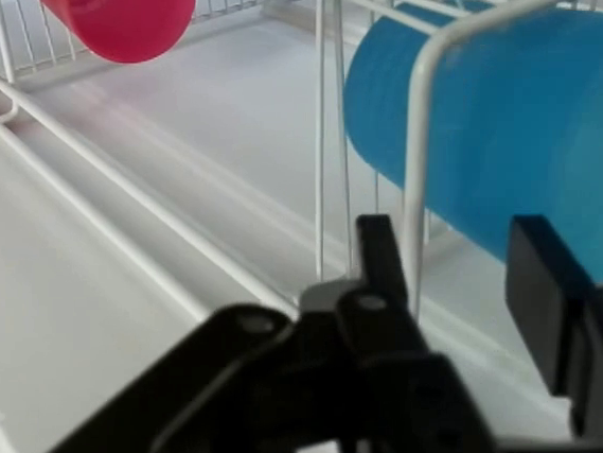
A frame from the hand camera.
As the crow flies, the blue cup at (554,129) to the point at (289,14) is 16.5 inches.
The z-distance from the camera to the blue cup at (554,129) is 7.6 inches.
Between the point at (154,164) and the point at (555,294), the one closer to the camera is the point at (555,294).
